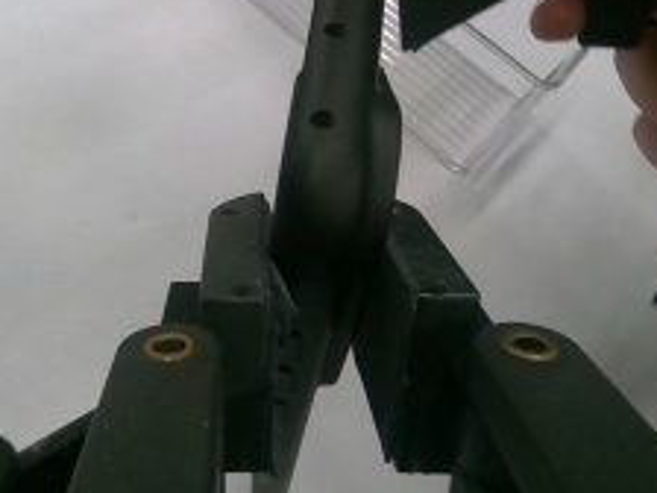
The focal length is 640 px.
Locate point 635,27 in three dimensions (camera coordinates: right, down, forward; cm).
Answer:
(9.0, -6.5, 20.2)

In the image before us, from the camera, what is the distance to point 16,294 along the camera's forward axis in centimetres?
23.4

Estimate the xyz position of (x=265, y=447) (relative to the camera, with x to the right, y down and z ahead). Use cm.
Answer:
(-0.8, 2.4, 7.6)

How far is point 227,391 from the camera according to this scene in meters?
0.075

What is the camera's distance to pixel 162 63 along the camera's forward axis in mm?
322

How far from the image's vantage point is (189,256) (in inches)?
10.79

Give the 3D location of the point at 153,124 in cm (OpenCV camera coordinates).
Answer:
(-8.5, -5.9, 30.1)

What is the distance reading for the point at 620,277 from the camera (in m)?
0.381

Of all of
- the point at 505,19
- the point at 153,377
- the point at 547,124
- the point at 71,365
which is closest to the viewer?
the point at 153,377

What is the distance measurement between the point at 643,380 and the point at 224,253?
1.064 ft

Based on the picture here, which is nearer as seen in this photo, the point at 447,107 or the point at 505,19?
the point at 447,107

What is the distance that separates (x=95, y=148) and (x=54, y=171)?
2.3 centimetres

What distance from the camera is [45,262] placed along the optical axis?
245mm

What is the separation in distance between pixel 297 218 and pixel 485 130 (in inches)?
13.09

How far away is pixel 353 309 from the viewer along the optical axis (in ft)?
0.297

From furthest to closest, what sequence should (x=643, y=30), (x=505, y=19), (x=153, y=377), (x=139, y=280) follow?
(x=505, y=19) > (x=139, y=280) > (x=643, y=30) > (x=153, y=377)

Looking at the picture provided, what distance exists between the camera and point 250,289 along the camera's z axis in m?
0.076

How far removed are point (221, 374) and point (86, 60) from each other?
280 millimetres

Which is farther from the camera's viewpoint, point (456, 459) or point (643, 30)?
point (643, 30)

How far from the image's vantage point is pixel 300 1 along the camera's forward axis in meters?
0.389

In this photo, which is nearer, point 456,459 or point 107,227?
point 456,459

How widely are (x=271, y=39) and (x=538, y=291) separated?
20.1cm

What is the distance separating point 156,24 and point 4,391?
210 millimetres
